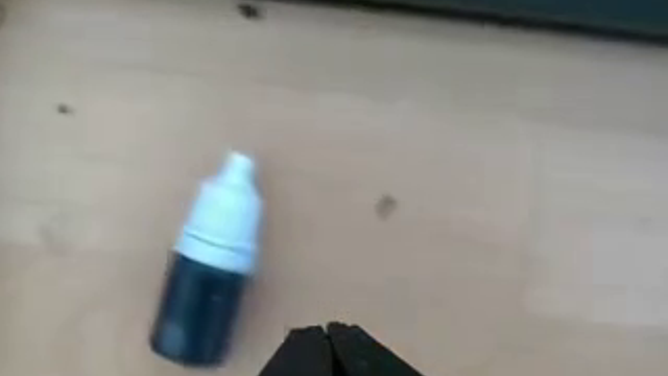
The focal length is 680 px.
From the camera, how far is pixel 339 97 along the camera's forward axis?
0.518 feet

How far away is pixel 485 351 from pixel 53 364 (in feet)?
0.349

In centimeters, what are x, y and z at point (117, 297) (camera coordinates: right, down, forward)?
(-5.3, 2.7, 16.1)

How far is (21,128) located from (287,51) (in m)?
0.066

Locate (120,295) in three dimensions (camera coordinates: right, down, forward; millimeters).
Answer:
(-53, 26, 161)

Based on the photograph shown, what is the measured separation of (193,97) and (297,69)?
0.99 inches

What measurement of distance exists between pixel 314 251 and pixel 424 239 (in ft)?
0.085

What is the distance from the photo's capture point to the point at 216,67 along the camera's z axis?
6.17 inches

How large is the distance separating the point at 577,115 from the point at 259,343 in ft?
0.295

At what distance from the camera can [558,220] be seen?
0.527ft

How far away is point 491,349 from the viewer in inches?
6.41

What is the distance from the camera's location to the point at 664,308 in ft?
0.533

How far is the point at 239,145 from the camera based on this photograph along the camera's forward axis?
15.8cm

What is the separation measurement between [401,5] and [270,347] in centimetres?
8.6

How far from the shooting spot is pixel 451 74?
0.518 feet

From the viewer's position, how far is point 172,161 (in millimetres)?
158

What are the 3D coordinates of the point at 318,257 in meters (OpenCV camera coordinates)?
(-0.004, 0.017, 0.161)

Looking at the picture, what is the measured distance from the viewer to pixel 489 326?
163mm
